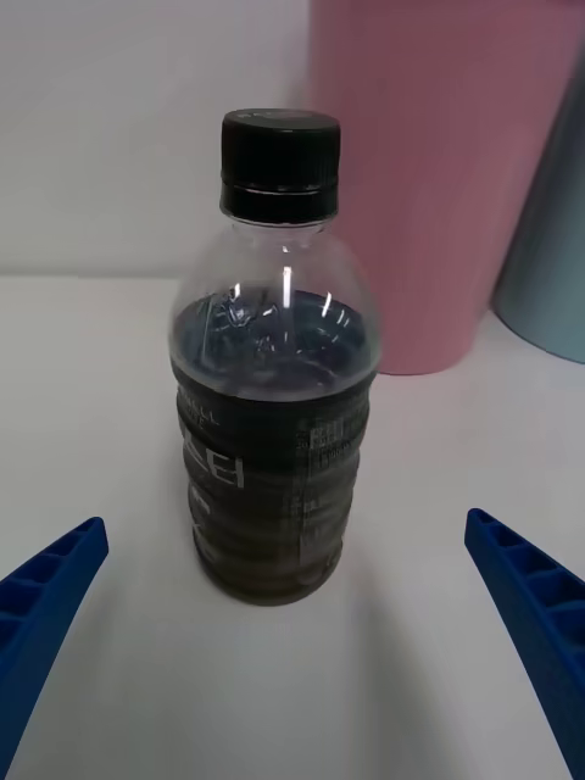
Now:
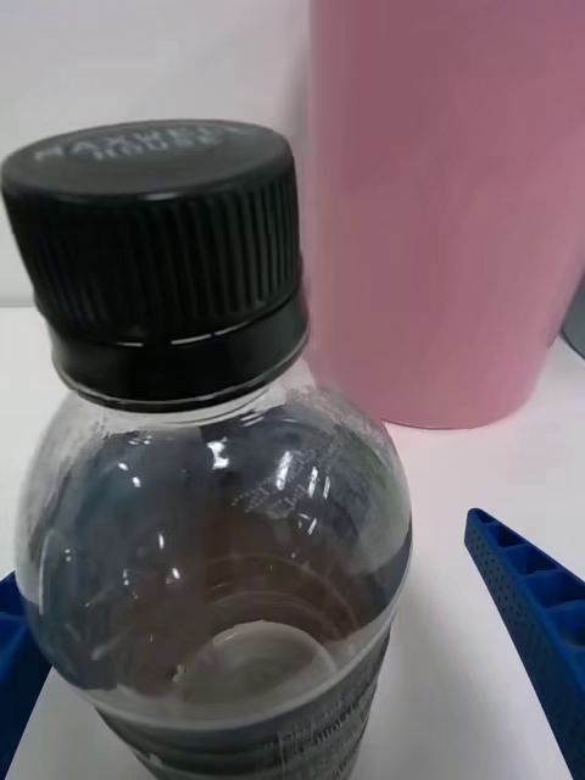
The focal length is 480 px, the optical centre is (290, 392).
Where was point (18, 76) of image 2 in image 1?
[60, 77]
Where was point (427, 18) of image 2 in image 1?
[395, 62]
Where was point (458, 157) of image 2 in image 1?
[415, 158]
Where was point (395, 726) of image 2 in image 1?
[365, 550]
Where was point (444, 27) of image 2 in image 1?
[406, 68]
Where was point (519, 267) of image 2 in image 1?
[458, 242]
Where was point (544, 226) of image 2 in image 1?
[475, 212]
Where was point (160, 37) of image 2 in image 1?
[182, 55]
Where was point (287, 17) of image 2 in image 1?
[286, 48]
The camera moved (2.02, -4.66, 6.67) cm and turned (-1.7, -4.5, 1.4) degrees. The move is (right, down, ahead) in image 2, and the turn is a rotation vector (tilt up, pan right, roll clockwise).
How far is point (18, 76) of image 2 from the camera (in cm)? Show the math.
Match in image 1: (60, 77)
Lens distortion: small
Without the rotation = (60, 77) rotated by (1.7, 4.5, -1.4) degrees = (93, 73)
Shift in x = 93 − 18 = 75 px
Pixels from centre = 93 − 290 = -197 px
Depth = (focal length × move right − pixels from centre × move ahead) / shift = (480 × 2.02 − (-197) × 6.67) / 75 = (969.6 − (-1313.99)) / 75 = 2283.59 / 75 = 30.4 cm
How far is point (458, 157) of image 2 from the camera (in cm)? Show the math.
Match in image 1: (415, 158)
Lens distortion: small
Without the rotation = (415, 158) rotated by (1.7, 4.5, -1.4) degrees = (452, 131)
Shift in y = 131 − 157 = -26 px
Pixels from centre = 131 − 392 = -261 px
Depth = (focal length × move down − pixels from centre × move ahead) / shift = (480 × (-4.66) − (-261) × 6.67) / (-26) = (-2236.8 − (-1740.87)) / (-26) = -495.93 / (-26) = 19.1 cm
